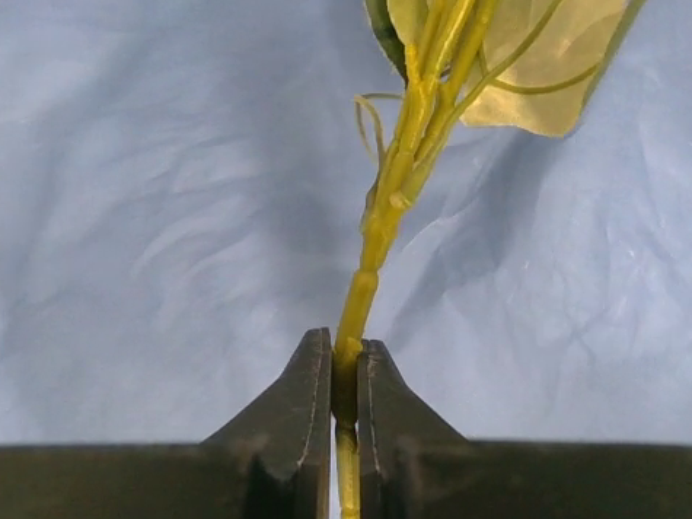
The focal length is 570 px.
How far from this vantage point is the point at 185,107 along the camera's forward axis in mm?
186

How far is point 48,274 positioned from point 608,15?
0.612 feet

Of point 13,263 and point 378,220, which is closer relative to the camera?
point 378,220

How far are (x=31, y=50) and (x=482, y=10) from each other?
5.74 inches

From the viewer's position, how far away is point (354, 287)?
0.128 metres

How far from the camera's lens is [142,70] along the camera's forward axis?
185mm

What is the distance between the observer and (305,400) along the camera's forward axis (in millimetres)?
98

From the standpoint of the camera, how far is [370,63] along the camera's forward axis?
7.04 inches

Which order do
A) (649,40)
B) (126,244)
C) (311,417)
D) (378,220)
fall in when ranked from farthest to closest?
(126,244)
(649,40)
(378,220)
(311,417)

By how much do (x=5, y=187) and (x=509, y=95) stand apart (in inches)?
6.55

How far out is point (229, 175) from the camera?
0.189 meters

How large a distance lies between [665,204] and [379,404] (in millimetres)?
134

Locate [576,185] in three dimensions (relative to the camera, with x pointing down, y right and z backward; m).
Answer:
(-0.023, 0.073, -0.181)

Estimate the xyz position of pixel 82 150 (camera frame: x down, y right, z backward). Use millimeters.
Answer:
(-36, -87, -191)

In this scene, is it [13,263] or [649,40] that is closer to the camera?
[649,40]

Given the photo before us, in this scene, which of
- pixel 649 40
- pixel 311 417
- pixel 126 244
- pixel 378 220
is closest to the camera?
pixel 311 417

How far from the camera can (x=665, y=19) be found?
17.0cm

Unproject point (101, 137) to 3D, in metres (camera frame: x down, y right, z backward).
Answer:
(-0.040, -0.080, -0.190)

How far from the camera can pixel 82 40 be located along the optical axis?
18.4cm

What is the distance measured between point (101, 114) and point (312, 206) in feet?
0.246

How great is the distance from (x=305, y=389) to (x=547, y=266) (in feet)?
0.370

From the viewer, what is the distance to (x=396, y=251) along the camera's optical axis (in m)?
0.188

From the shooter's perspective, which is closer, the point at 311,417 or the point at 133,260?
the point at 311,417
